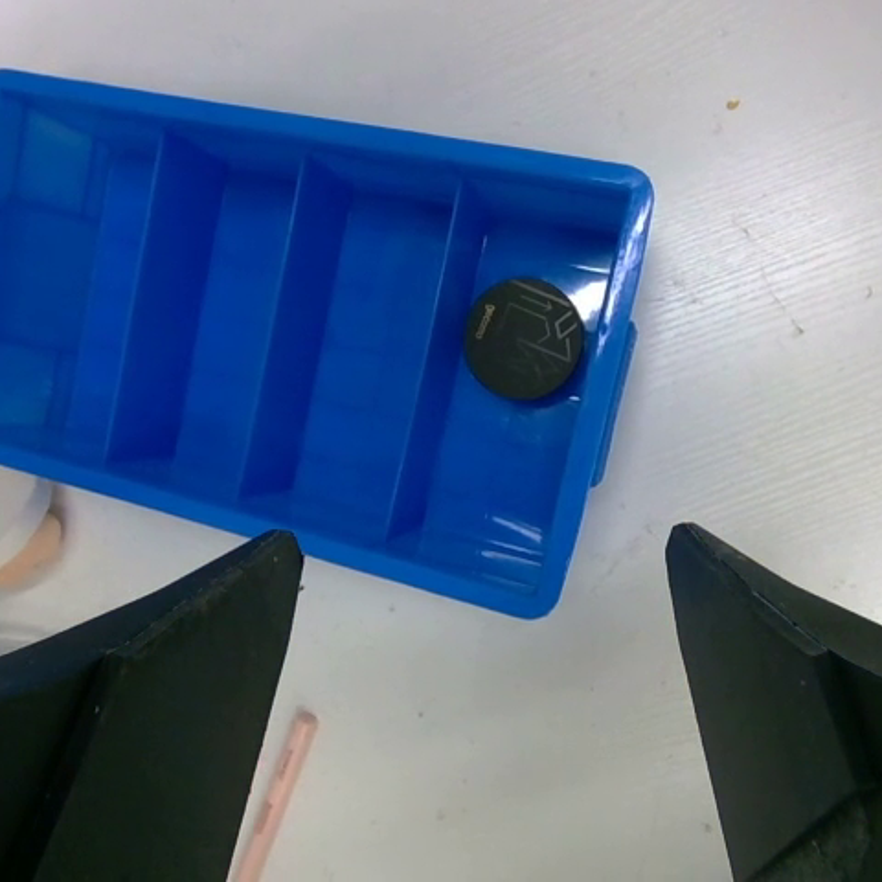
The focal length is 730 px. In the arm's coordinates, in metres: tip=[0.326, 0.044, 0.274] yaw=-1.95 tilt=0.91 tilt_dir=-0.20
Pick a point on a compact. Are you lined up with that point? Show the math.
Compact: pixel (528, 339)
Where the gripper would land if it went straight down: (582, 495)
Offset right in the image ≈ -0.033 m
Offset up in the image ≈ 0.076 m
Image right, in the arm's axes = (cos(yaw), sin(yaw)) = (cos(-1.95), sin(-1.95)) = (-0.370, -0.929)
Image up, in the arm's axes = (-sin(yaw), cos(yaw)) = (0.929, -0.370)
Move = offset right · image right + offset up · image up = -0.033 · (-0.370, -0.929) + 0.076 · (0.929, -0.370) = (0.083, 0.003) m
Goal = tip + move = (0.326, 0.044) + (0.083, 0.003) = (0.409, 0.047) m
Distance to move = √(0.083² + 0.003²) = 0.083 m
Lined up (within 0.02 m)? 0.083 ≥ 0.02, so no
